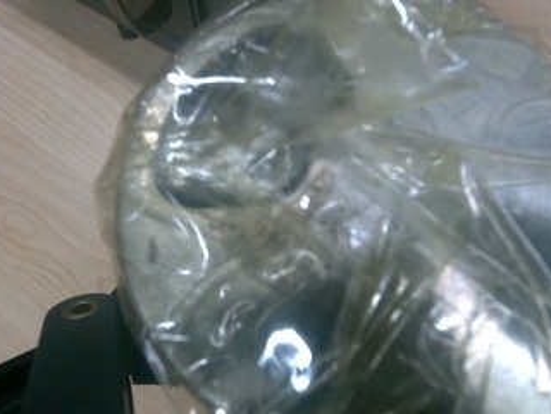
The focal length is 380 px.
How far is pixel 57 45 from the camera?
0.29m

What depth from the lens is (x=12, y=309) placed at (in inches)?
8.30

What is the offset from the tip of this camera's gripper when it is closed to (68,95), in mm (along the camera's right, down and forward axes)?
(-161, -86, 161)

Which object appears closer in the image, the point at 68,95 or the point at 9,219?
the point at 9,219

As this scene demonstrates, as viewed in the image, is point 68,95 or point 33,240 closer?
point 33,240

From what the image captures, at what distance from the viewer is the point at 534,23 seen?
31.0 cm

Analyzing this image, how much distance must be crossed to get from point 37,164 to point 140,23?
11.4 cm

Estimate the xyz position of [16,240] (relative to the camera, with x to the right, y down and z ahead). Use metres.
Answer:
(-0.155, 0.020, 0.228)

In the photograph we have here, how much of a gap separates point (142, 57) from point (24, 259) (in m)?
0.16

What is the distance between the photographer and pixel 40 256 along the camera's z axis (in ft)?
0.73

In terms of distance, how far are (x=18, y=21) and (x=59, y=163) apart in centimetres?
14.5

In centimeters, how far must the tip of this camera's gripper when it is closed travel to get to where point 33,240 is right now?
19.6

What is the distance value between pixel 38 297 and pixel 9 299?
0.02 m

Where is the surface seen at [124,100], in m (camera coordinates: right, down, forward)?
(-0.107, -0.076, 0.271)

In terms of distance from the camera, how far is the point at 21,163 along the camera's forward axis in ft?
0.82

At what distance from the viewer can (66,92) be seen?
27.4cm

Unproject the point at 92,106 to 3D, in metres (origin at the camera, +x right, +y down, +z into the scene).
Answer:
(-0.130, -0.071, 0.269)

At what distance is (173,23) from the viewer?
243mm

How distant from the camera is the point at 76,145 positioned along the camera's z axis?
255 millimetres

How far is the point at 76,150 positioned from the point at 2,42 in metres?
0.12

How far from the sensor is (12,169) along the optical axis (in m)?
0.25

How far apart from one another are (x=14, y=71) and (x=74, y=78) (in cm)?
4.6
